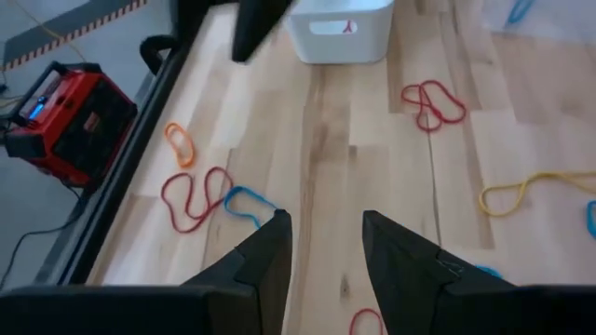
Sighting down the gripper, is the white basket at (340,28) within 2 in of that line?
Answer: No.
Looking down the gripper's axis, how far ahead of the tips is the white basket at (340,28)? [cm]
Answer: Approximately 30.3 cm.
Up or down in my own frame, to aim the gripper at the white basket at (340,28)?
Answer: Up.
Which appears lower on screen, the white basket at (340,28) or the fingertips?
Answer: The fingertips.
